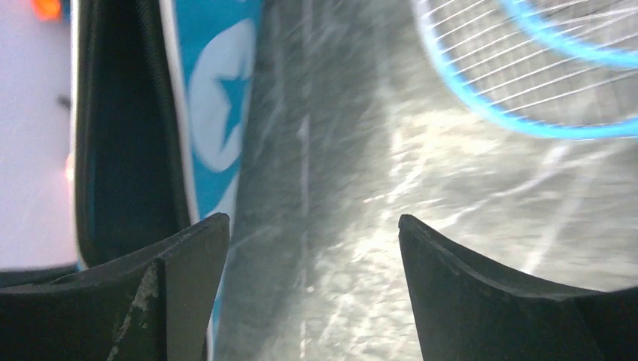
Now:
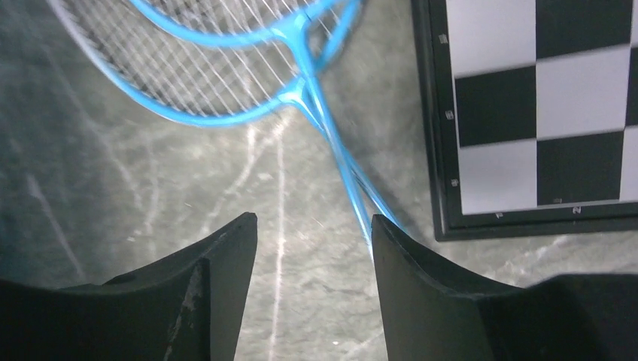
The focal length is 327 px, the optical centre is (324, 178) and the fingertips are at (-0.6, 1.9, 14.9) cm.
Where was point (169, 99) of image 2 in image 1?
[482, 92]
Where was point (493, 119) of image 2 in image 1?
out of view
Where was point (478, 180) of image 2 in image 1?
out of view
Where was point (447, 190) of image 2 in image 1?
out of view
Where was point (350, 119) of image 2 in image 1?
out of view
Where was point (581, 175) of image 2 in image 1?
out of view
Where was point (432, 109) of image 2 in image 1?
out of view
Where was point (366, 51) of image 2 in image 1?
out of view
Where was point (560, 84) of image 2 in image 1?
out of view
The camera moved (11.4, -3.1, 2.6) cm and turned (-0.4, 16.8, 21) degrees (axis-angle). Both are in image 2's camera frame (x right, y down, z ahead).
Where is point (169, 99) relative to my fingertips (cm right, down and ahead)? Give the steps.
Same point in image 1: (482, 92)
Lens distortion: small
Corrected for the turn = (482, 92) rotated by (0.4, -16.8, -21) degrees = (341, 66)
Disparity in x = 341 - 169 = 172 px
Pixels from centre = 341 - 324 = 17 px
Depth = (focal length * move right - pixels from centre * move ahead) / disparity = (327 * 11.4 - 17 * 2.6) / 172 = (3727.8 - 44.2) / 172 = 3683.6 / 172 = 21.4 cm
Right of the camera ≈ -10.3 cm
Down from the camera ≈ -5.3 cm
Offset = (right, down, depth) - fingertips = (-10.3, -5.3, 21.4) - (-0.6, 1.9, 14.9) = (-9.7, -7.2, 6.5) cm
Between the fingers? no
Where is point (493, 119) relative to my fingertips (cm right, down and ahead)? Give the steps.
Same point in image 1: out of view, so can't triangulate
Depth by eye ≈ 15.9 cm
Right of the camera = (x - centre x) * depth / focal length = (493 - 324) * 15.9 / 327 = 8.2 cm
Down from the camera = (y - centre y) * depth / focal length = (119 - 178) * 15.9 / 327 = -2.9 cm
Offset = (right, down, depth) - fingertips = (8.2, -2.9, 15.9) - (-0.6, 1.9, 14.9) = (8.8, -4.8, 1.0) cm
Between the fingers? no
